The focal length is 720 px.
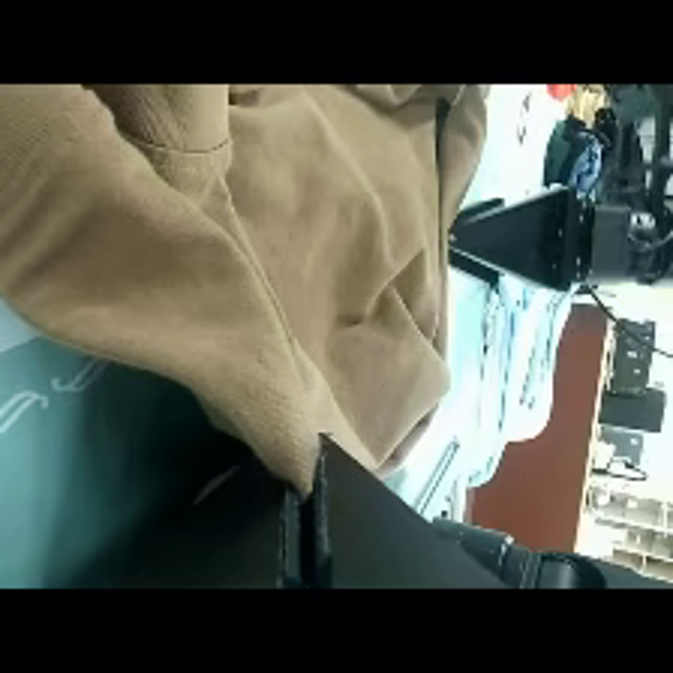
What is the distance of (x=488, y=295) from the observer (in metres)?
0.836

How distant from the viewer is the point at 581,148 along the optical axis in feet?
4.123

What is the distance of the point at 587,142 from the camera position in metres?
1.264

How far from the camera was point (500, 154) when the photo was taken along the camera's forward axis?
0.832 m

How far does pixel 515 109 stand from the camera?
2.873ft

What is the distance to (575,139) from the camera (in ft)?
4.151
